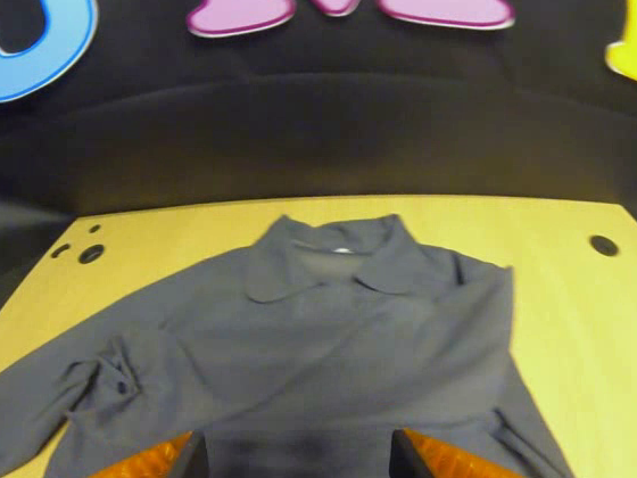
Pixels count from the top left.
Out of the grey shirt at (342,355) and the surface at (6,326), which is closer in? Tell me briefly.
Looks like the grey shirt at (342,355).
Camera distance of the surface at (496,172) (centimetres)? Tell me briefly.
It's roughly 53.8 centimeters from the lens.
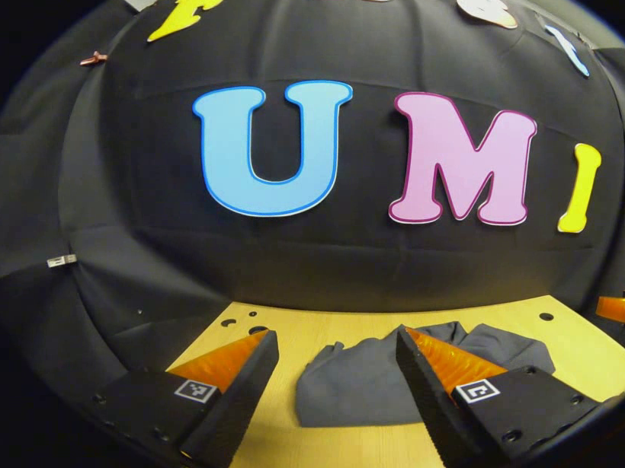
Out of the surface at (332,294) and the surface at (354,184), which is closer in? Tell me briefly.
Looks like the surface at (354,184).
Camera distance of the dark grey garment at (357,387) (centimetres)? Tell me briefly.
It's roughly 37.0 centimeters from the lens.
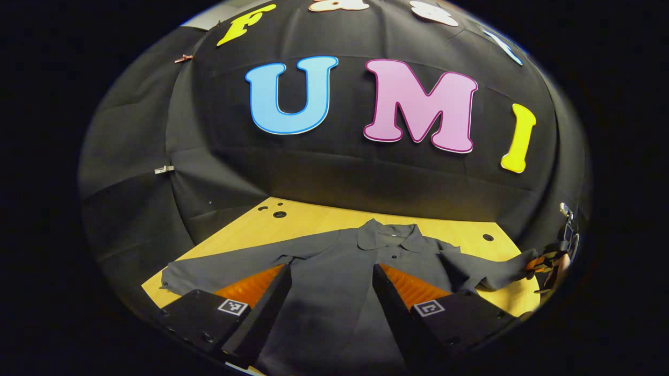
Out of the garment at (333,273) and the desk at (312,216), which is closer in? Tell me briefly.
Looks like the garment.
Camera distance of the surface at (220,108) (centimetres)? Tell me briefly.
It's roughly 54.1 centimeters from the lens.
